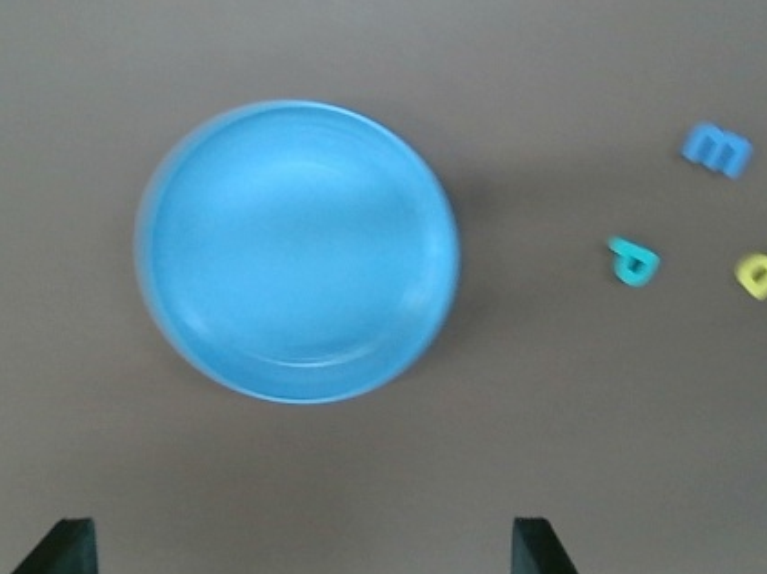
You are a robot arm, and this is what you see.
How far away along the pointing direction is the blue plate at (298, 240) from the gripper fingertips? roughly 11.9 in
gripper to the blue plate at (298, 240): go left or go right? left
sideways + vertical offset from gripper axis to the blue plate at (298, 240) left by 0.9 in, then up by 2.1 in
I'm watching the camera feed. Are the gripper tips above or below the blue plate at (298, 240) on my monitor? below
